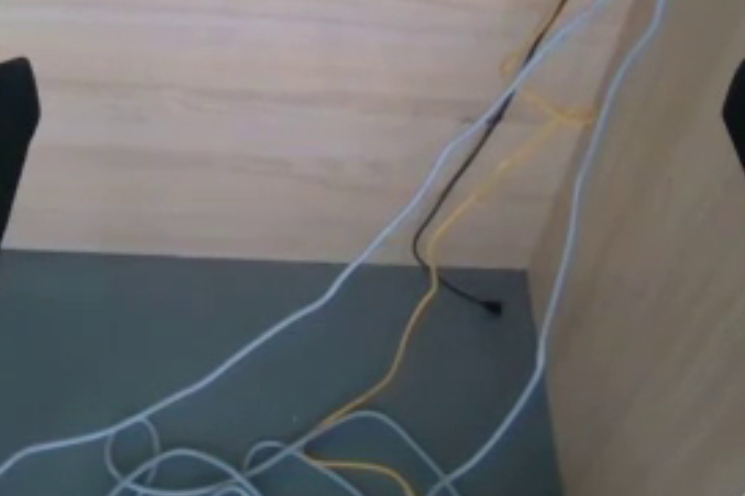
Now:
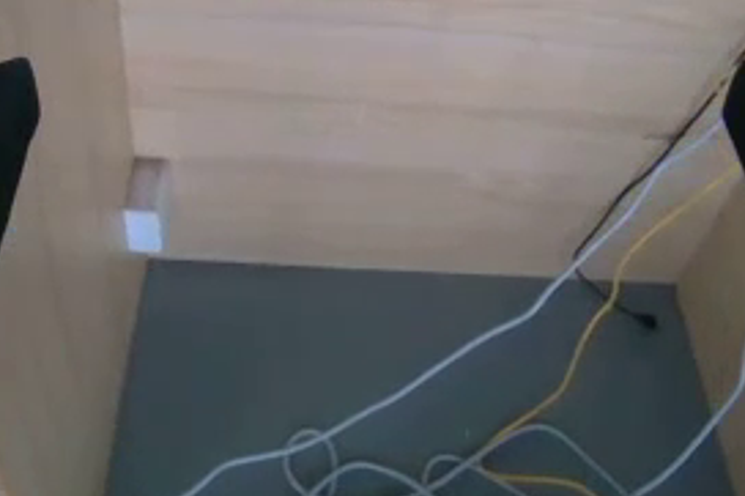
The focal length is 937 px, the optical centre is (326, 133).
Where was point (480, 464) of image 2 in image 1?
[302, 450]
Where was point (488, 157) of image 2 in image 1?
[311, 143]
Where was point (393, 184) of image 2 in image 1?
[222, 171]
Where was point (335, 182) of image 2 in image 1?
[164, 168]
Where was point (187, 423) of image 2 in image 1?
[13, 407]
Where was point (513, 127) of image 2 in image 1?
[329, 112]
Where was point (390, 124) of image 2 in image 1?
[206, 110]
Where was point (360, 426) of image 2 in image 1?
[186, 410]
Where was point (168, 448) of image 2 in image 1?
out of view
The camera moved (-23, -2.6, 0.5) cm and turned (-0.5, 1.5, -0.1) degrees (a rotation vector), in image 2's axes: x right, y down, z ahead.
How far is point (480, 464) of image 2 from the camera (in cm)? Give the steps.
Same point in image 1: (302, 450)
Lens distortion: small
Without the rotation = (302, 450) rotated by (0.5, -1.5, 0.1) degrees = (277, 441)
Disparity in x = 277 - 480 = -203 px
Pixels from centre = 277 - 326 = -49 px
Depth = (focal length * move right - pixels from centre * move ahead) / disparity = (937 * (-23) - (-49) * 0.5) / (-203) = (-21551 - (-24.5)) / (-203) = -21526.5 / (-203) = 106.0 cm
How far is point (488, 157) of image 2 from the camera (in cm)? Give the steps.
Same point in image 1: (311, 143)
Lens distortion: small
Without the rotation = (311, 143) rotated by (0.5, -1.5, 0.1) degrees = (286, 135)
Disparity in x = 286 - 488 = -202 px
Pixels from centre = 286 - 326 = -40 px
Depth = (focal length * move right - pixels from centre * move ahead) / disparity = (937 * (-23) - (-40) * 0.5) / (-202) = (-21551 - (-20)) / (-202) = -21531 / (-202) = 106.6 cm
